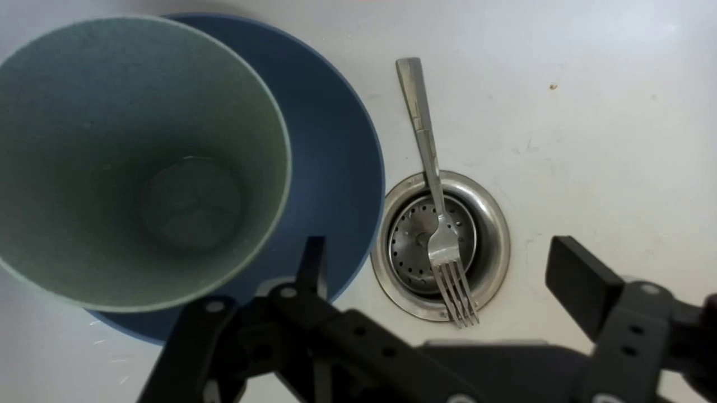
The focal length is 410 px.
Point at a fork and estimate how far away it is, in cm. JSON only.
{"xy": [444, 256], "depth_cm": 31.8}
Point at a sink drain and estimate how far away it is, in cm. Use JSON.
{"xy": [399, 253], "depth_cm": 31.1}
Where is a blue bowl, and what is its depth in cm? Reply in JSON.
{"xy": [334, 205], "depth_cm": 25.8}
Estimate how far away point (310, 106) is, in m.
0.248
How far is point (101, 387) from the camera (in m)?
0.245
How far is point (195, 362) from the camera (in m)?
0.087
